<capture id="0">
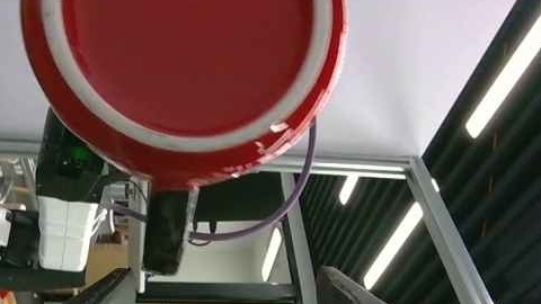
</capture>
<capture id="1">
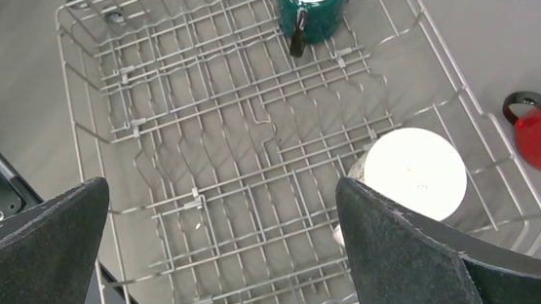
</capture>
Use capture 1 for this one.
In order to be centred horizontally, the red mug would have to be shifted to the left.
